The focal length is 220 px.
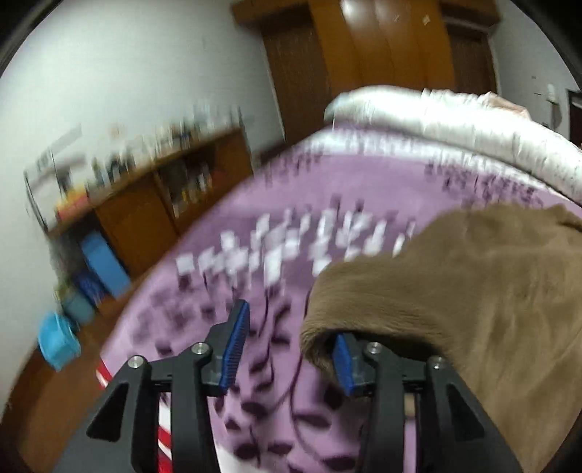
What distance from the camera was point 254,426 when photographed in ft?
0.444

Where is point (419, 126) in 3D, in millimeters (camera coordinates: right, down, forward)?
(453, -416, 577)

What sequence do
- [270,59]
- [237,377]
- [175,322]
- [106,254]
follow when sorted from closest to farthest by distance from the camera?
1. [237,377]
2. [175,322]
3. [106,254]
4. [270,59]

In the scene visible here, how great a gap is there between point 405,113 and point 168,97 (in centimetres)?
194.7

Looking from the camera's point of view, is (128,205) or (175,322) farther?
(128,205)

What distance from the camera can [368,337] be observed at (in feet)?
0.295

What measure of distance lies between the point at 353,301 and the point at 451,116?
0.762m

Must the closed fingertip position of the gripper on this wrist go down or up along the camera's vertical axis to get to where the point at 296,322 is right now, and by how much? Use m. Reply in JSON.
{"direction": "down", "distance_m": 0.036}

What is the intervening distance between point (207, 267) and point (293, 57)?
11.639 feet

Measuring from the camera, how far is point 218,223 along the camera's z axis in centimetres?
37.7

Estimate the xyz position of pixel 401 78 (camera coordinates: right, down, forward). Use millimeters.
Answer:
(1272, -1870, 1680)

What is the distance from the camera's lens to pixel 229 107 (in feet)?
7.080

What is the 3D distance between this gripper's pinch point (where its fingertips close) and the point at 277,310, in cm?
9.2

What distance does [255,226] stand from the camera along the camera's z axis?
344mm

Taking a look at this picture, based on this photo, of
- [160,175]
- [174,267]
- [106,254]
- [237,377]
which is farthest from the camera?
[160,175]

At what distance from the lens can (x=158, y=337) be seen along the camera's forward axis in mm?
215

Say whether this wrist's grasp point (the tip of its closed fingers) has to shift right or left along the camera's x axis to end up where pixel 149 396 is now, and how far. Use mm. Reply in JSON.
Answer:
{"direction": "left", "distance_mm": 47}

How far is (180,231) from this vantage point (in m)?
1.324

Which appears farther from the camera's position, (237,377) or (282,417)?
(237,377)

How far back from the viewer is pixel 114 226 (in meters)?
0.953

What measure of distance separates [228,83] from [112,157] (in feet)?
5.493

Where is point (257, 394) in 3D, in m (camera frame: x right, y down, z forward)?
(-0.024, 0.122, 0.156)

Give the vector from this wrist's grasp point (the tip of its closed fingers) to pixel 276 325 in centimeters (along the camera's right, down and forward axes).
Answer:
(-0.9, 3.9, 7.4)

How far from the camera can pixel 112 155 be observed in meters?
1.184

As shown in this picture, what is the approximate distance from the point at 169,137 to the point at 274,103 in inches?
84.93

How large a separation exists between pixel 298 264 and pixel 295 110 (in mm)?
3472
